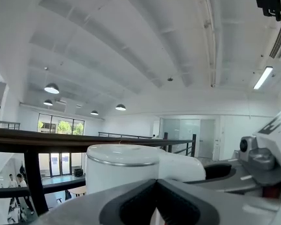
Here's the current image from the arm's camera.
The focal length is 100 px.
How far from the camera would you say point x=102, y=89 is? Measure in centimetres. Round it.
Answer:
544cm
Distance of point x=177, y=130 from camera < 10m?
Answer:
yes
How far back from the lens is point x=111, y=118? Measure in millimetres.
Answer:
6994mm
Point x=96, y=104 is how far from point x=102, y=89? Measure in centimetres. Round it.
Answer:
202cm
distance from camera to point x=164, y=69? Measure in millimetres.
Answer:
3726mm
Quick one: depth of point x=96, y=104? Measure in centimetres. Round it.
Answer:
700cm
